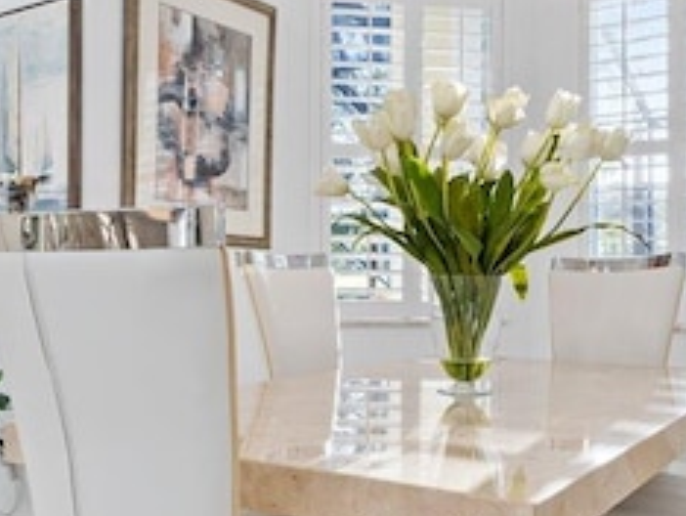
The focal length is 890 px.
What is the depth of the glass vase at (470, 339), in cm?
189.9
